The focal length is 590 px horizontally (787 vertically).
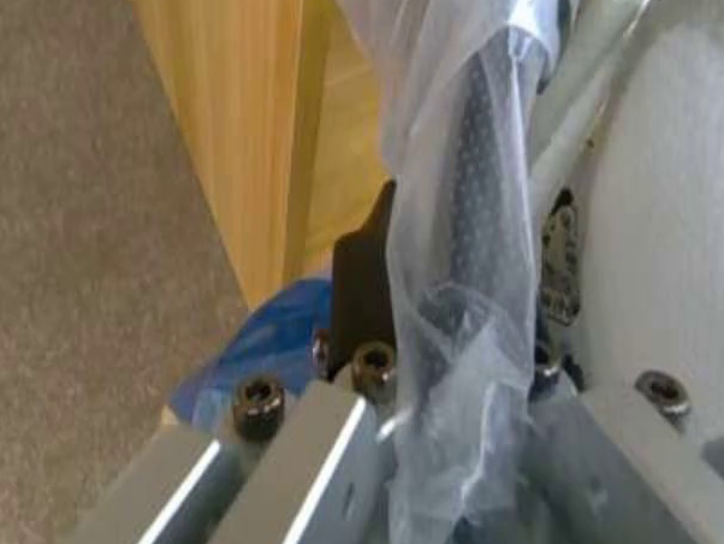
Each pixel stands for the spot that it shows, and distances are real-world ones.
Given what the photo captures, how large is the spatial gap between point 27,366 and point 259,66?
0.276m

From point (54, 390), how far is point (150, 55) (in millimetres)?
272

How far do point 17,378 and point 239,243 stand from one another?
0.597ft

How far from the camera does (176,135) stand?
551 millimetres

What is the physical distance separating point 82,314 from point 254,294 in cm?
14.1

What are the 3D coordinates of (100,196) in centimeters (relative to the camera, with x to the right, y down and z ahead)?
(-23.0, -5.0, 51.3)

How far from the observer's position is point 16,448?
0.424m

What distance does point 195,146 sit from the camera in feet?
1.653

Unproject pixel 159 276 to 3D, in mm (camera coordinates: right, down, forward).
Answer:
(-170, 2, 492)

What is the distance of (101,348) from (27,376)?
54 millimetres

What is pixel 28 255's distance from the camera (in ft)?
1.578

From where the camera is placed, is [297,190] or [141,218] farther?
[141,218]

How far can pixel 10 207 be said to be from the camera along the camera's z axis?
0.496 metres

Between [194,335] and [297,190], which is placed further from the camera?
[194,335]

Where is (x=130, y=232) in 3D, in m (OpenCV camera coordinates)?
(-0.200, -0.026, 0.505)

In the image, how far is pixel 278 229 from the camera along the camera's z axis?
35.8 cm

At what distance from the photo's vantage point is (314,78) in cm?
28.0

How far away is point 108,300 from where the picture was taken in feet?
1.565

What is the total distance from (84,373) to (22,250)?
4.08 inches

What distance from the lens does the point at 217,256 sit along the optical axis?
0.508 metres
